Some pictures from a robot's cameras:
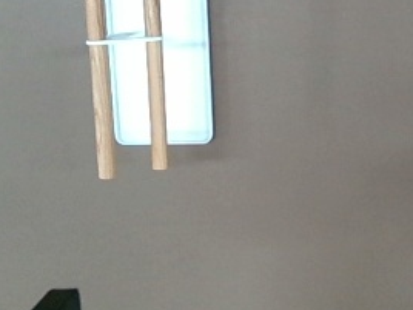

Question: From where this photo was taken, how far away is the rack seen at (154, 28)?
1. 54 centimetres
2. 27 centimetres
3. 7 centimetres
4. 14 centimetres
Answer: 1

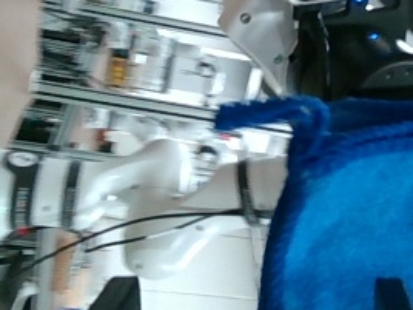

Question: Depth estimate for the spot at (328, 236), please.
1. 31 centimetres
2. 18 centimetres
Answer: 2

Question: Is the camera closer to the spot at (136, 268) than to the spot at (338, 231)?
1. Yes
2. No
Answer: 2

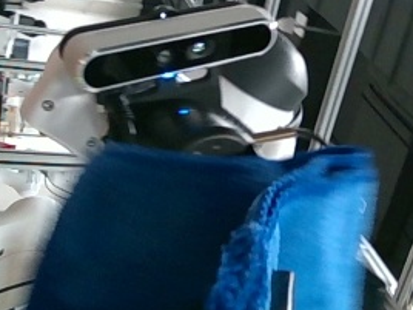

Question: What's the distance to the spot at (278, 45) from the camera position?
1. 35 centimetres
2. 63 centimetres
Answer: 1

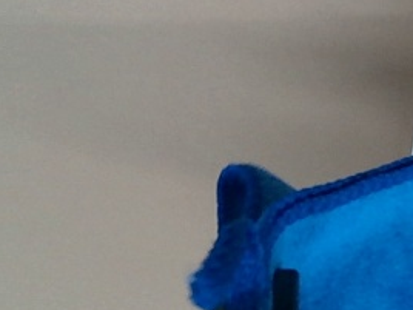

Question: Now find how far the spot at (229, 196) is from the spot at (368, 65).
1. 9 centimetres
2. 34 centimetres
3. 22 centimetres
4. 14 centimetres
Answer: 3

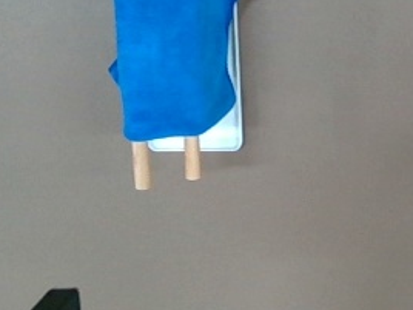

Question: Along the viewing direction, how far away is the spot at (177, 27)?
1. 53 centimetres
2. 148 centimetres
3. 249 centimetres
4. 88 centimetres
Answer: 1

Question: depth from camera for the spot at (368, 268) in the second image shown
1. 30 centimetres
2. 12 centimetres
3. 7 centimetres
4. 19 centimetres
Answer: 4

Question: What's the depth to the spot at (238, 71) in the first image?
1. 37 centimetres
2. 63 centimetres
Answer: 2

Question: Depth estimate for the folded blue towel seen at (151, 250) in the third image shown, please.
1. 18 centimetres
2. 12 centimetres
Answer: 1

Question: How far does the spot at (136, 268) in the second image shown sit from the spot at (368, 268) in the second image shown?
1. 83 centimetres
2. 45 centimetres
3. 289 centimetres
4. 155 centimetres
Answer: 1

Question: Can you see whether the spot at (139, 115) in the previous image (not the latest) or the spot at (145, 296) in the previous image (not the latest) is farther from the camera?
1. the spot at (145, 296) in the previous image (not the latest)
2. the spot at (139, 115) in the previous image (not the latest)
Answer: 1

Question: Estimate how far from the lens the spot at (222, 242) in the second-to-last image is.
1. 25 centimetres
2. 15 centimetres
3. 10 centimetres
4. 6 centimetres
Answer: 2

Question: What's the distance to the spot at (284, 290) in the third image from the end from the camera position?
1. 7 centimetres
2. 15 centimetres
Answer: 2

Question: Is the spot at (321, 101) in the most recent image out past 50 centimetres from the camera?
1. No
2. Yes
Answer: 2

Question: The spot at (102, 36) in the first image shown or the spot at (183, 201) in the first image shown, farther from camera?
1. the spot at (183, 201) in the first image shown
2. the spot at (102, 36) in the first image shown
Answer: 1

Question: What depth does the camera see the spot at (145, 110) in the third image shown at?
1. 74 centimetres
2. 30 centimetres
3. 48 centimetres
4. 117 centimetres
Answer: 2

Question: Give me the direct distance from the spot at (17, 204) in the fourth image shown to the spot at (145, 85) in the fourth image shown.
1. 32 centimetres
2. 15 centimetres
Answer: 2

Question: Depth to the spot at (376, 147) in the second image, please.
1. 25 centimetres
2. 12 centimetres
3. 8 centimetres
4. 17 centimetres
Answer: 4

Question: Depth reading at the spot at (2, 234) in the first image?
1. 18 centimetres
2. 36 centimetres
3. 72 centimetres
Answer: 3

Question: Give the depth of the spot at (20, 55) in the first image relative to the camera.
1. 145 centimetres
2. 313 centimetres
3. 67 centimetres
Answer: 3

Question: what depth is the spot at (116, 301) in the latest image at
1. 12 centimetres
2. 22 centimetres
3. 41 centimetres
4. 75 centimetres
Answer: 4

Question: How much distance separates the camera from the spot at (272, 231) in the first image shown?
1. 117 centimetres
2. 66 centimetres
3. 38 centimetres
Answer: 2

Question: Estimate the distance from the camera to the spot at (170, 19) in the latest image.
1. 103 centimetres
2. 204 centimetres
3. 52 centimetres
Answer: 3

